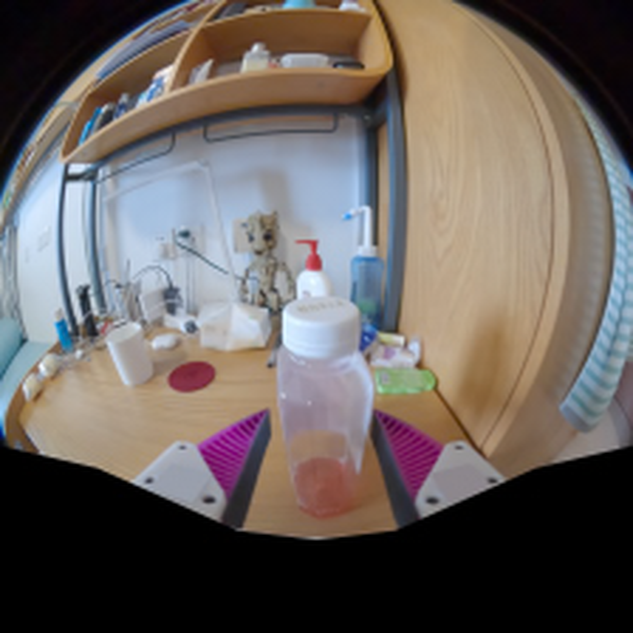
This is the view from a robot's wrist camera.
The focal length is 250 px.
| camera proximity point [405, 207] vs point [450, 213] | Point [450, 213] |
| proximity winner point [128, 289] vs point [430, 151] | Point [430, 151] |
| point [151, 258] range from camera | 22.6 inches |
